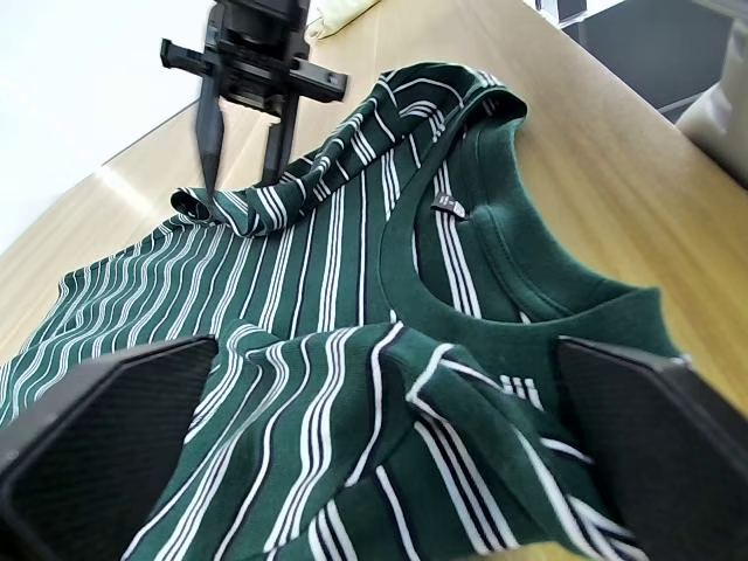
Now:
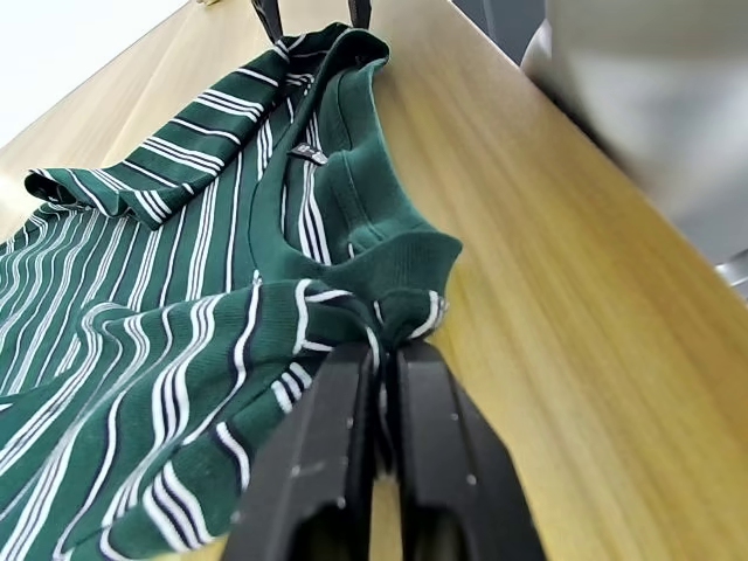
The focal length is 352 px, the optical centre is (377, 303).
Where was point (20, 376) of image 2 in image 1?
hidden
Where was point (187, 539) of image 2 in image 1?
out of view
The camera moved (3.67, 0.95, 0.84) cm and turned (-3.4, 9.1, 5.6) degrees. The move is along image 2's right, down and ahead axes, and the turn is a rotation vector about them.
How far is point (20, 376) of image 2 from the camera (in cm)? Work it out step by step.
Same point in image 1: hidden, so can't triangulate
Depth ≈ 19.2 cm
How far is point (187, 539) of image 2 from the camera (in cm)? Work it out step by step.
Same point in image 1: out of view, so can't triangulate
Depth ≈ 8.2 cm
